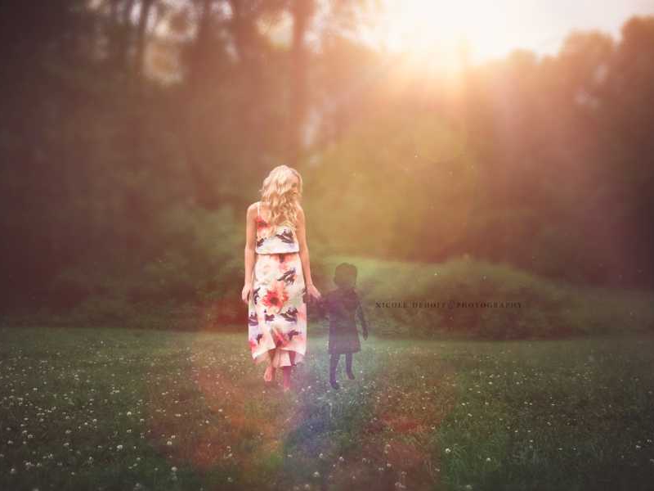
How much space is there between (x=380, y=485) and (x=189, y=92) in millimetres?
18044

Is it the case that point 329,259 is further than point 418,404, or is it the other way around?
point 329,259

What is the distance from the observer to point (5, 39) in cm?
1726

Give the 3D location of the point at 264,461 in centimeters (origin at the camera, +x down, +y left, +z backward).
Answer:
(204, 59, -558)

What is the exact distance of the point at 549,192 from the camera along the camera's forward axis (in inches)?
853

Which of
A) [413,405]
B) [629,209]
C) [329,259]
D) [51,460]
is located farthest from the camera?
[629,209]

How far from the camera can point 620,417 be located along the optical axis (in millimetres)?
7199

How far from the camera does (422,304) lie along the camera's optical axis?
1546 cm

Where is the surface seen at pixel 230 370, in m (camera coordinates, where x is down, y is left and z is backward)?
(1.95, 1.51, -9.23)

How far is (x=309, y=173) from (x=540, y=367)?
1328 cm

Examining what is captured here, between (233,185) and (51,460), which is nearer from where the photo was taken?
(51,460)

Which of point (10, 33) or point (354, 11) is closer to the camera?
point (10, 33)

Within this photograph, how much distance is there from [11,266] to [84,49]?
23.1 ft

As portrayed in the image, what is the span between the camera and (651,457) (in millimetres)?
5814

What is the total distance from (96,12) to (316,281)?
11159 mm

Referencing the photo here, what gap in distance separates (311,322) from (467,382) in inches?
281

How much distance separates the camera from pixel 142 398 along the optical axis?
753 cm

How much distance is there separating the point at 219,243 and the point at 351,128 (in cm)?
863

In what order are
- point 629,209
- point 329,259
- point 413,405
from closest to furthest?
point 413,405, point 329,259, point 629,209

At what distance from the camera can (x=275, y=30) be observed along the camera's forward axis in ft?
69.0

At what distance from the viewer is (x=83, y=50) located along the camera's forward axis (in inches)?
723

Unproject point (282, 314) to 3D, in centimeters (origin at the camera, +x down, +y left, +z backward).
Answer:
(87, 56, -744)

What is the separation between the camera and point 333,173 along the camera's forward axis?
72.2ft
